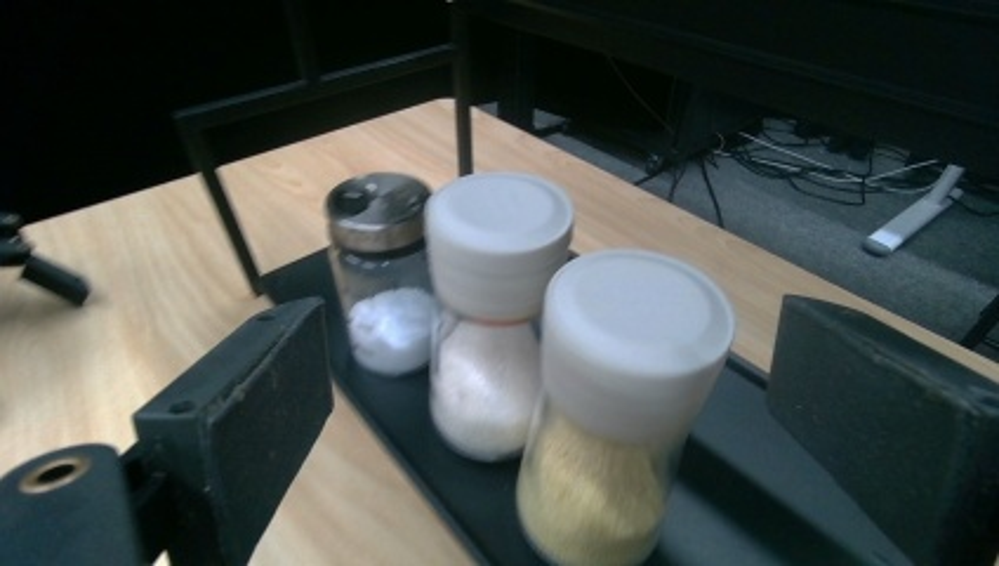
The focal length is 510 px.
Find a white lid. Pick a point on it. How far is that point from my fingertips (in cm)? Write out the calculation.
Where the fingertips would meet: pixel (539, 313), depth: about 11.2 cm
White lid: pixel (498, 222), depth: about 15.9 cm
Forward = object depth - fingertip depth = 15.9 - 11.2 = 4.7 cm
Right of the fingertips: about -0.9 cm
Down from the fingertips: about -2.5 cm
Total distance = sqrt(forward^2 + right^2 + down^2) = sqrt(4.7^2 + (-0.9)^2 + (-2.5)^2) = 5.4 cm
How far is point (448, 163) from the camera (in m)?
0.481
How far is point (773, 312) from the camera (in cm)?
31.8
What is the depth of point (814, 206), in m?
1.470
